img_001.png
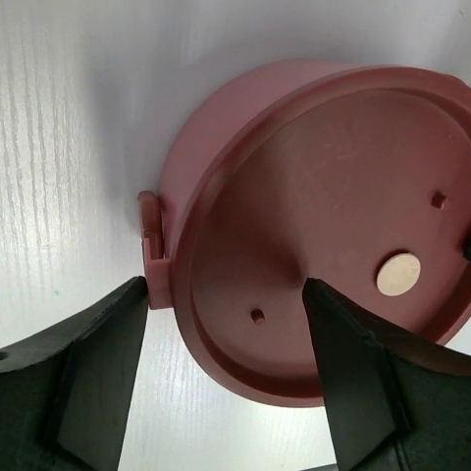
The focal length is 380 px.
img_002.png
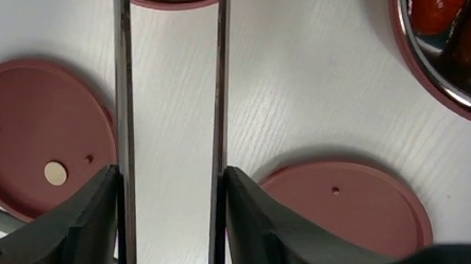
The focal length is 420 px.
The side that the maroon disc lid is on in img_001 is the right.
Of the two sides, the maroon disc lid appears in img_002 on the left.
